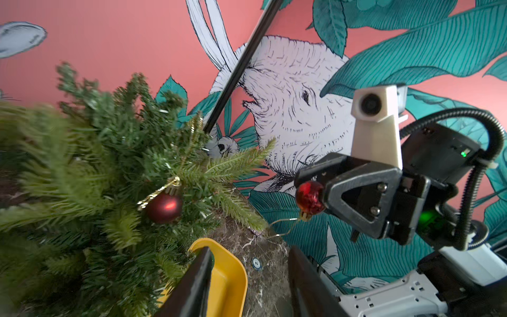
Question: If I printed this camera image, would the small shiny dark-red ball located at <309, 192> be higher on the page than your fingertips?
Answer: Yes.

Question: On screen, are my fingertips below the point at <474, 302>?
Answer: No.

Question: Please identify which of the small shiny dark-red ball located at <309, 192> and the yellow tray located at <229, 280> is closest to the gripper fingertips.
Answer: The small shiny dark-red ball.

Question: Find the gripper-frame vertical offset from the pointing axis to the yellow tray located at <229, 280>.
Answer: 39.0 cm down.

